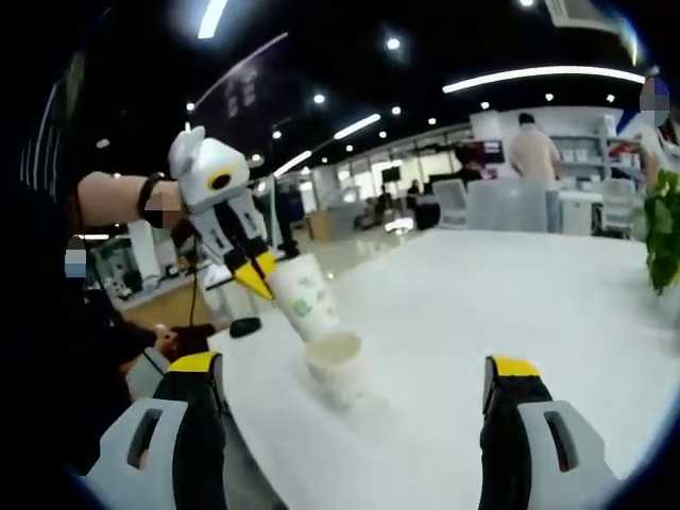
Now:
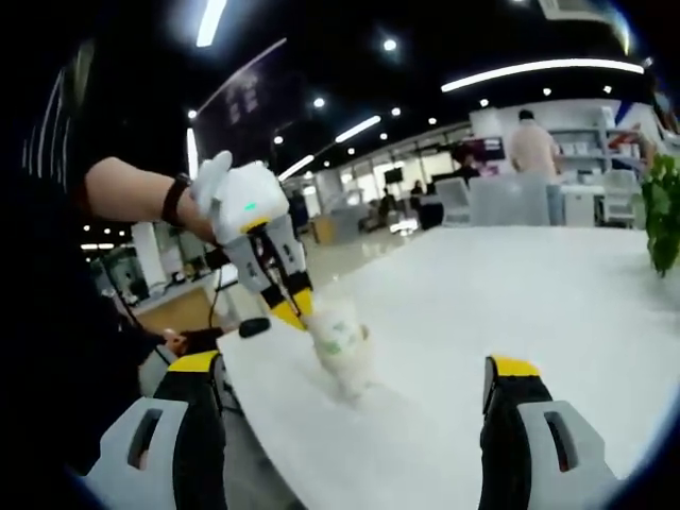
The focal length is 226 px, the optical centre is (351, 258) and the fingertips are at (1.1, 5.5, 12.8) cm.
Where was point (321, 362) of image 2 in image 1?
[311, 372]
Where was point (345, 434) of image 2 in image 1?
[337, 442]
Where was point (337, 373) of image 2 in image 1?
[327, 383]
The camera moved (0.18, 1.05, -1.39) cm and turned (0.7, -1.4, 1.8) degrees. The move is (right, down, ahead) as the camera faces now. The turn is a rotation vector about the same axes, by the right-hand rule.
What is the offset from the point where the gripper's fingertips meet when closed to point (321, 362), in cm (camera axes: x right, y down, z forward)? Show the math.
In image 1: (311, 372)
Lens distortion: too large to triangulate
Depth ≈ 25.8 cm
Right of the camera ≈ -3.7 cm
Down from the camera ≈ 12.9 cm
From the fingertips = (right, down, depth) − fingertips = (-3.7, 12.9, 25.8) − (1.1, 5.5, 12.8) = (-4.8, 7.4, 13.0) cm
If I closed now, would that point be between the fingertips? no
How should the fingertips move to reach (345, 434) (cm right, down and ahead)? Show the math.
In image 1: (337, 442)
Lens distortion: too large to triangulate
Depth ≈ 22.6 cm
Right of the camera ≈ -0.7 cm
Down from the camera ≈ 22.5 cm
From the fingertips = (right, down, depth) − fingertips = (-0.7, 22.5, 22.6) − (1.1, 5.5, 12.8) = (-1.8, 17.0, 9.8) cm
If I closed now, would that point be between the fingertips? no
